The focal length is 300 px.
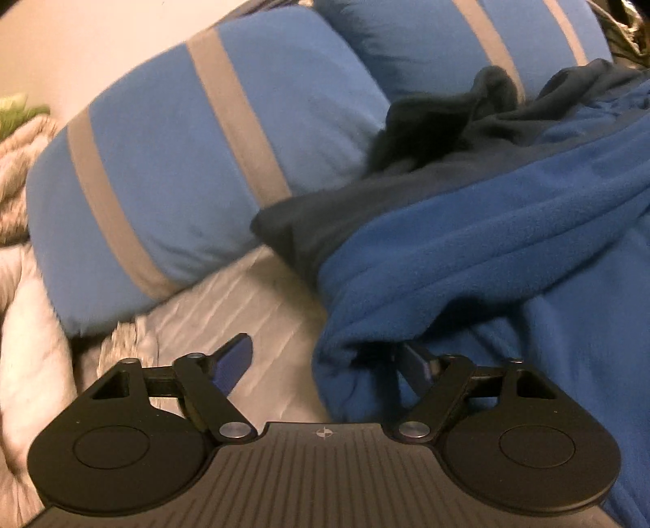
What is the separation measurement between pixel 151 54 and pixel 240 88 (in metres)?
0.41

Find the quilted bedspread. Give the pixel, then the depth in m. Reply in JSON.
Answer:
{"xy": [252, 301], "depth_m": 0.302}

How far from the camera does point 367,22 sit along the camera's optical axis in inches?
11.20

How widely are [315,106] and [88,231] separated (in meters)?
0.31

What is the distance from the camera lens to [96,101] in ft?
0.86

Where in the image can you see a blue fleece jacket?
(467, 252)

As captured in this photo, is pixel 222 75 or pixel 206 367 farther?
pixel 222 75

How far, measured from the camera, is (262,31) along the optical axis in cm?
28.7

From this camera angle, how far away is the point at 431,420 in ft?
0.21

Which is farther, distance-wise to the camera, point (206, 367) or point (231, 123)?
point (231, 123)

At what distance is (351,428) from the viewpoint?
6.3 centimetres

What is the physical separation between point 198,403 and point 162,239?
1.027ft

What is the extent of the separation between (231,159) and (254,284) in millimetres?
144

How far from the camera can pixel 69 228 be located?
10.57 inches

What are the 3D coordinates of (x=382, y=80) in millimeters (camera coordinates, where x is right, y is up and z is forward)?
(74, 249, 327)

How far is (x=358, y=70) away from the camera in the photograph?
30.7 centimetres

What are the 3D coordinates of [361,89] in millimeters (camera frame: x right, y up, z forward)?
(43, 219, 311)

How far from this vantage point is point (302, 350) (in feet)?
0.75

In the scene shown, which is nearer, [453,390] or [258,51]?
[453,390]
